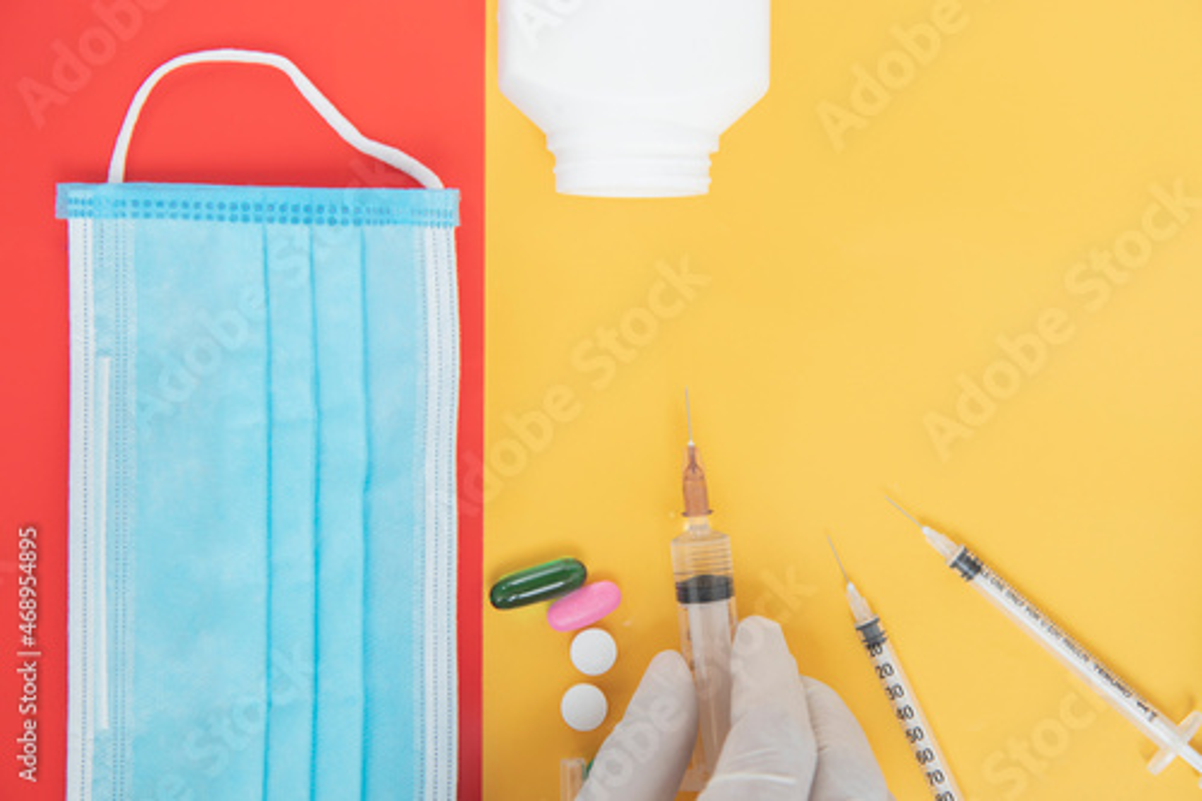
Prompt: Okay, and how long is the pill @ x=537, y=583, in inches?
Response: About 1 inch.

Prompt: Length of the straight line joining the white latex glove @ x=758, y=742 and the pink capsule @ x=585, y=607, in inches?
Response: About 2 inches.

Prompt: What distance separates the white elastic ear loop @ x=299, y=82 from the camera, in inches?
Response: About 12 inches.

